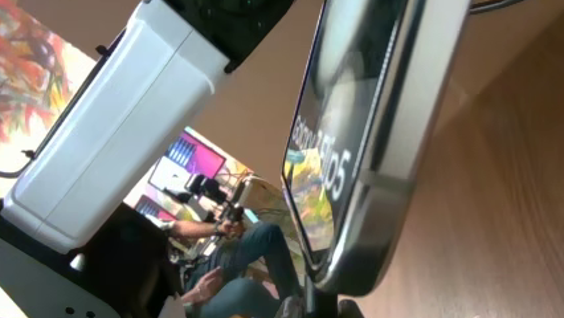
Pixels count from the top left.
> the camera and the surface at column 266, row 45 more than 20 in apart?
Yes
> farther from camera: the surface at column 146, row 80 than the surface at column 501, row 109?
No
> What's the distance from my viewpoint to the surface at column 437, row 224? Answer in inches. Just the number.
24.3
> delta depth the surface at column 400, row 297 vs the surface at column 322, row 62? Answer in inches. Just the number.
19.8
